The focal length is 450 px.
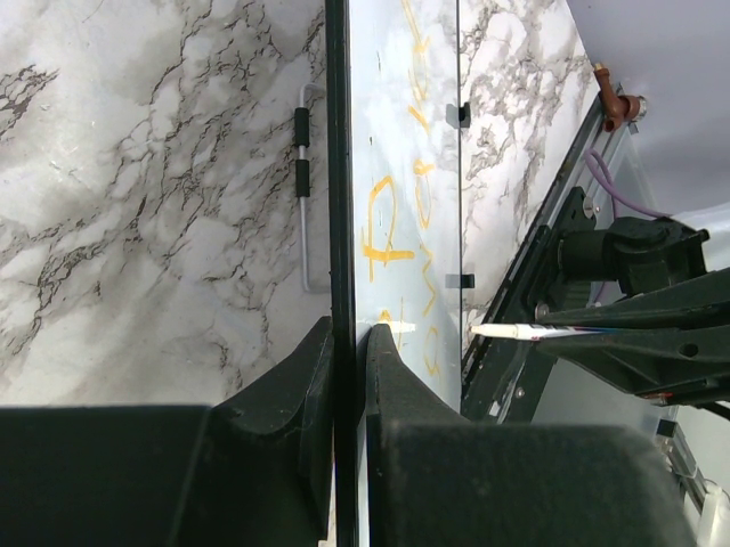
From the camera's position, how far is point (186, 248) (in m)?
0.273

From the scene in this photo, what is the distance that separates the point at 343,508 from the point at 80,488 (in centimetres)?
10.1

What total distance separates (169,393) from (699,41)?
0.731 metres

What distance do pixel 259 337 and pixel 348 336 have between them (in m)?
0.197

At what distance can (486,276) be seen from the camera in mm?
471

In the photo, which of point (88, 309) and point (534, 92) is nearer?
point (88, 309)

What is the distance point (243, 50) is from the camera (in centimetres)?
29.5

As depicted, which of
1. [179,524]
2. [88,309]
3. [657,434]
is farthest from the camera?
[657,434]

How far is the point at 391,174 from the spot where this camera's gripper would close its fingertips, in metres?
0.063

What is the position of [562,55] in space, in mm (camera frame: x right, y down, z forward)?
(253, -290, 573)

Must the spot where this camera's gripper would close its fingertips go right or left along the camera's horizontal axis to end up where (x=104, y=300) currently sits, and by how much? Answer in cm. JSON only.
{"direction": "left", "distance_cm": 13.9}

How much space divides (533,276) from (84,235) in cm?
44.4

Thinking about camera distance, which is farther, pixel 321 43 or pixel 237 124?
pixel 321 43

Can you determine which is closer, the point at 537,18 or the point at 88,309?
the point at 88,309

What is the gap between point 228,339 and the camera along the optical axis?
0.291 metres

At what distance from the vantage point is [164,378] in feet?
0.874

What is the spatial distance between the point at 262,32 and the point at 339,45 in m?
0.222

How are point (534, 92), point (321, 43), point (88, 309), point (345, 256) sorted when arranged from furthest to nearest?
1. point (534, 92)
2. point (321, 43)
3. point (88, 309)
4. point (345, 256)

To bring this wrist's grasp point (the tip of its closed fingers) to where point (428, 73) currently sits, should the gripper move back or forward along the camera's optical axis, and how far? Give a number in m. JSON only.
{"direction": "forward", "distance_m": 0.084}

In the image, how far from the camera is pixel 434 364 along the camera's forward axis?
0.259m

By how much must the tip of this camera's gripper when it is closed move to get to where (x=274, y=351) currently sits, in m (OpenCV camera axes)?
(-0.059, 0.032, 0.163)

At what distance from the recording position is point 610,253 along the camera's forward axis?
0.495 m

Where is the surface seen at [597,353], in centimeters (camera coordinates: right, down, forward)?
(14.5, 4.7, 28.0)

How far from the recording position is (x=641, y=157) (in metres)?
0.729

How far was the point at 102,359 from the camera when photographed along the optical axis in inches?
9.63

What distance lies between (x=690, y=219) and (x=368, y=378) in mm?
509

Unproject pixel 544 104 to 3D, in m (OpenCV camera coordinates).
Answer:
(0.216, -0.214, 0.543)
